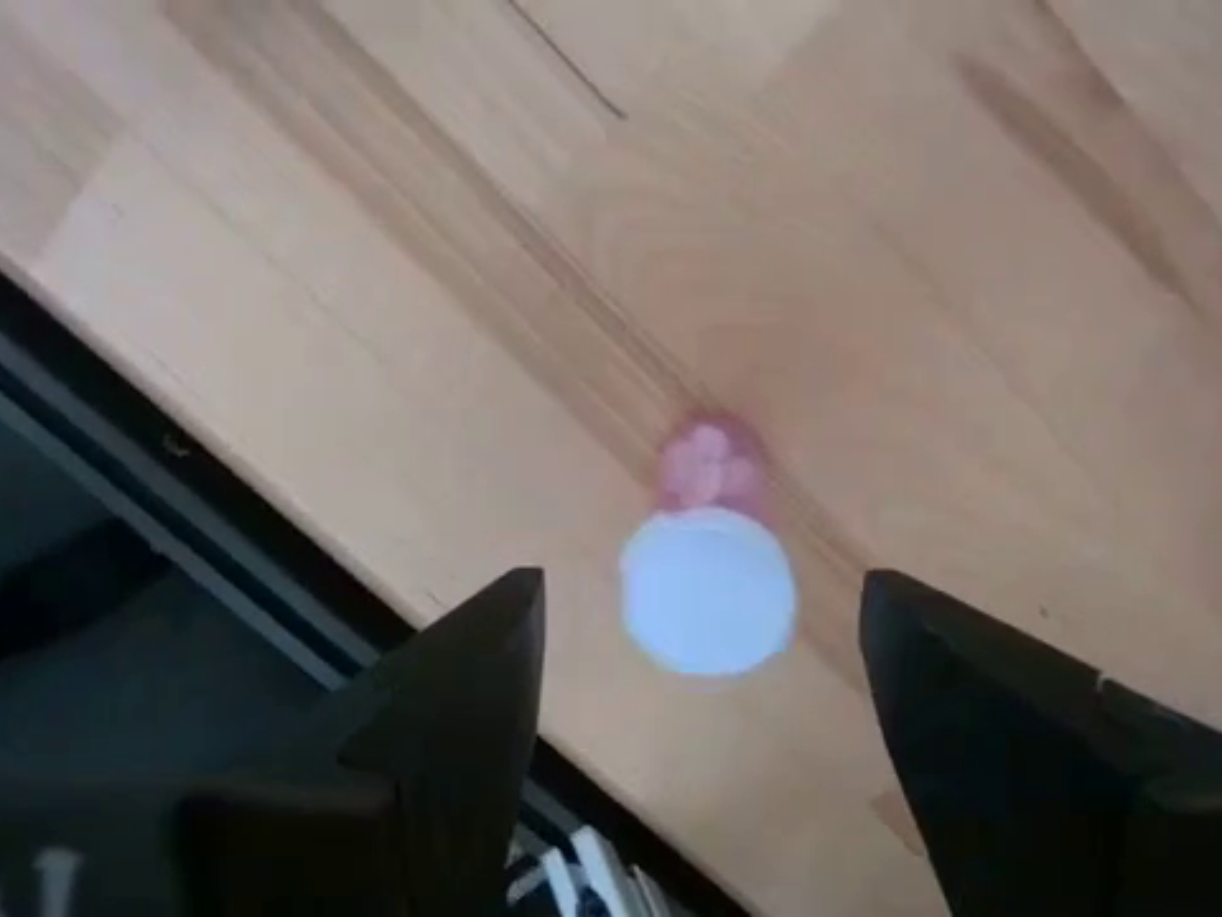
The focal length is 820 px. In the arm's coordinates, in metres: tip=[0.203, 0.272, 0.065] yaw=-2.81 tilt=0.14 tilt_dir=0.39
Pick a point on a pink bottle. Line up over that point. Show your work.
Pink bottle: at (706, 566)
Where the gripper would land: (722, 554)
Error right in the image ≈ -0.002 m
Error up in the image ≈ -0.002 m
Image right, in the arm's axes = (cos(yaw), sin(yaw)) = (cos(-2.81), sin(-2.81)) = (-0.946, -0.326)
Image up, in the arm's axes = (-sin(yaw), cos(yaw)) = (0.326, -0.946)
Move = error right × image right + error up × image up = -0.002 × (-0.946, -0.326) + (-0.002) × (0.326, -0.946) = (0.001, 0.003) m
New position = tip + move = (0.203, 0.272) + (0.001, 0.003) = (0.204, 0.275) m
Distance to move = √(0.001² + 0.003²) = 0.003 m
Lined up before the move (within 0.02 m)? 0.003 < 0.02, so yes
